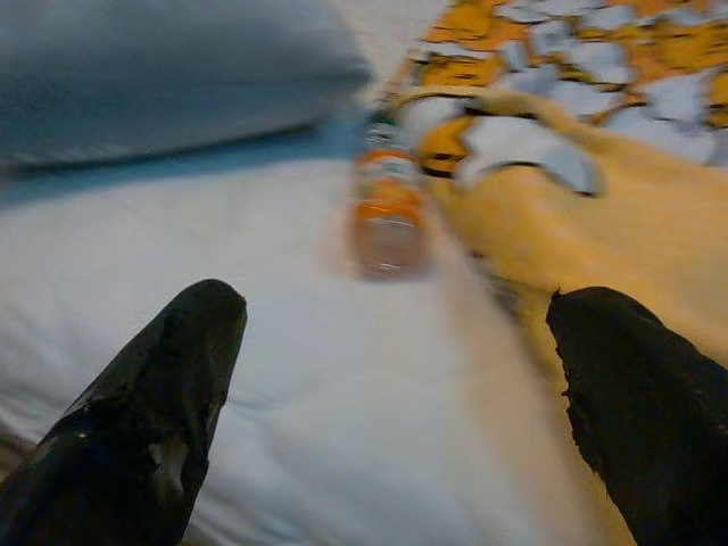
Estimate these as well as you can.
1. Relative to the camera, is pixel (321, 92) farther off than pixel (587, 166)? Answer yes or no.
Yes.
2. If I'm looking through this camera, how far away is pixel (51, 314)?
~34.7 centimetres.
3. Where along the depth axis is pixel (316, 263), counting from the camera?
~35.2 centimetres.
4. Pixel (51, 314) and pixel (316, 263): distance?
~20.3 centimetres.
